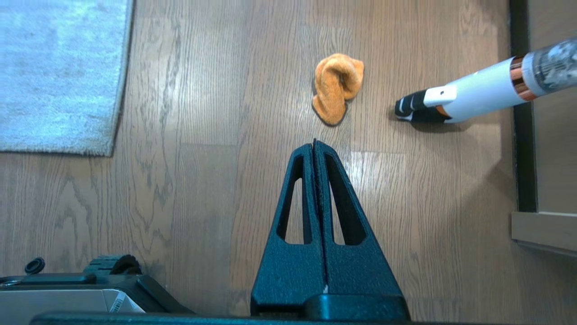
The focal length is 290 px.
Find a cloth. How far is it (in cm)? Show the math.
Pixel: (337, 88)
Edge pixels: (322, 120), (347, 55)
Apparent size = sqrt((347 - 322)^2 + (120 - 55)^2) = 70 px
Physical size: about 14.7 cm
Depth = focal length * physical size / apparent size = 290 * 14.7 / 70 = 60.9 cm
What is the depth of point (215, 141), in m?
0.649
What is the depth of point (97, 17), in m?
0.673
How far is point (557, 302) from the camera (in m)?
0.608
